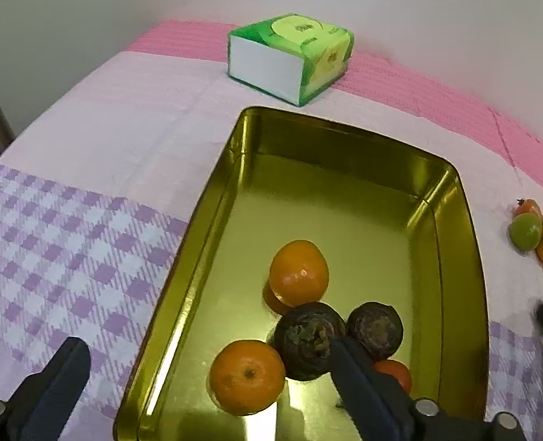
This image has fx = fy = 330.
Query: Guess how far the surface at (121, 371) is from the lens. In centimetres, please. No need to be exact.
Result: 15
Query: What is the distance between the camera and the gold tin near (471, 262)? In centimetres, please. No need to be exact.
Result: 18
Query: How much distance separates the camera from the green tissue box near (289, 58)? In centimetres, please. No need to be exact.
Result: 29
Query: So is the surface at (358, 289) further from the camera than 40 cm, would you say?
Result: no
